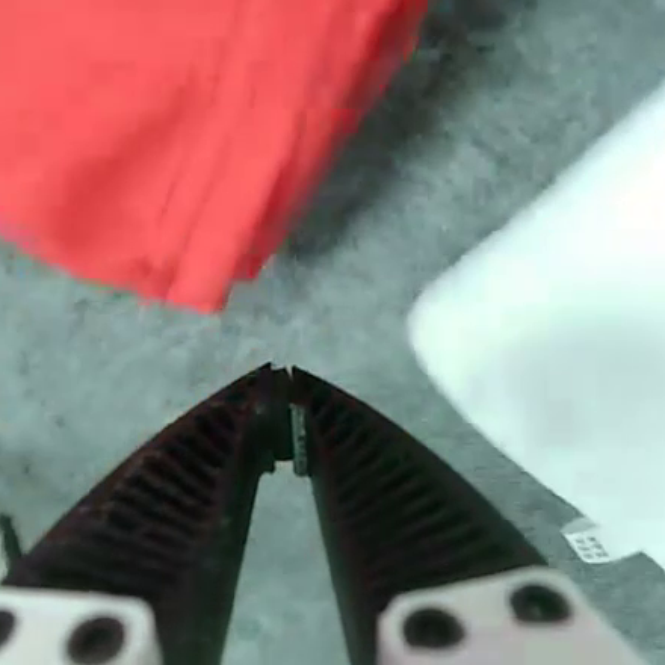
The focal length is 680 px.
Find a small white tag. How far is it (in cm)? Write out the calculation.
Pixel: (591, 543)
Edges: (563, 528), (619, 559)
Span in pixels = √((619 − 563)² + (559 − 528)²) = 64 px
Actual span ≈ 1.7 cm
Distance = focal length × actual span / span in pixels = 680 × 1.7 / 64 = 18.1 cm
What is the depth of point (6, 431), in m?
0.216
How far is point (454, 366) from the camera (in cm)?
13.0
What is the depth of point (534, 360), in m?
0.128
